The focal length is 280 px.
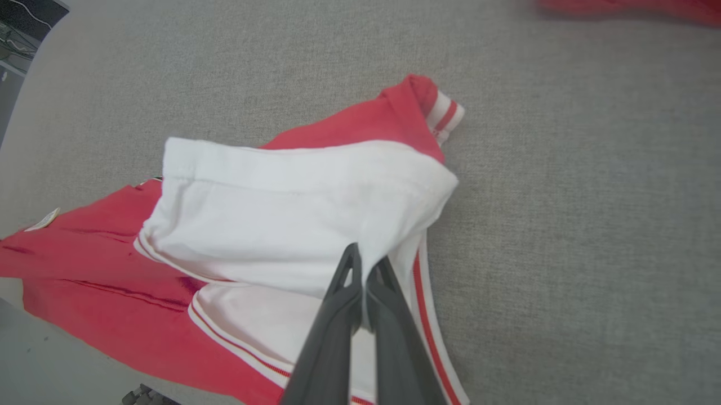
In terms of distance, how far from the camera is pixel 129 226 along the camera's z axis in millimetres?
194

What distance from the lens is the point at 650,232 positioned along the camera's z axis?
10.5 cm

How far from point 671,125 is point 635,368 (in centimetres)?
9.8

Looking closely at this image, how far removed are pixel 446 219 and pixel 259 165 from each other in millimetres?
87

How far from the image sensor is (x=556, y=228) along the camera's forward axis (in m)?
0.116

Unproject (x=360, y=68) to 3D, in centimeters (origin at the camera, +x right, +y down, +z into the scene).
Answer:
(0.0, -7.7, 16.1)

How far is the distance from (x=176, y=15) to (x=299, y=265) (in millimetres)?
290

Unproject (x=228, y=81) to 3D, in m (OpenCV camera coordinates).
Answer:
(-0.096, -0.087, 0.201)

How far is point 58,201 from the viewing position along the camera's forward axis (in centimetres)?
26.7

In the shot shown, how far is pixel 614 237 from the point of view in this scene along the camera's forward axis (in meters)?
0.109

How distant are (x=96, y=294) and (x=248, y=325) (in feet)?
0.472

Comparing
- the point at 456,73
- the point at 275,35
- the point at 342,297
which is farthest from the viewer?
the point at 275,35

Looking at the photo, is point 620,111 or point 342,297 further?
point 620,111

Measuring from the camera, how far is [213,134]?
0.639 feet

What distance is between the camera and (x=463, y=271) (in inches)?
4.98

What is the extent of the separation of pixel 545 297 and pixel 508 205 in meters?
0.041

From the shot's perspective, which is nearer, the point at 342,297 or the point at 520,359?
the point at 342,297

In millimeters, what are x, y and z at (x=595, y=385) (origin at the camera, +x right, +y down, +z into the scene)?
(93, 73, 105)

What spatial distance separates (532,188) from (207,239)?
143mm

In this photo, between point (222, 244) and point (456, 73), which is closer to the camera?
point (222, 244)

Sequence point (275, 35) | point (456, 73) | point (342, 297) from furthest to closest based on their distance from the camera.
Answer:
point (275, 35) → point (456, 73) → point (342, 297)

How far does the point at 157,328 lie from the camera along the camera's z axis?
0.570 feet

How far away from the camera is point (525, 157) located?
0.125 m
